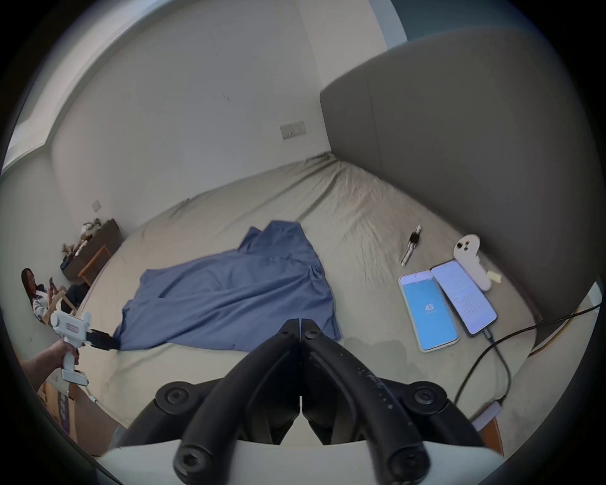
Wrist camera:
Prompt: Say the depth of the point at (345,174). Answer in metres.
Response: 0.806 metres

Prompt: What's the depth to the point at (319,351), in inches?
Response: 2.8 inches

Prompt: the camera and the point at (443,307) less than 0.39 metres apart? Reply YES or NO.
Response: YES

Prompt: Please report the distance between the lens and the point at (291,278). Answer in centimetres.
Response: 36.6 centimetres

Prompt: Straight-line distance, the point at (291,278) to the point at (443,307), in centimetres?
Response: 29.9 centimetres

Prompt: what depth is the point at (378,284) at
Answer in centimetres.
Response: 31.2 centimetres

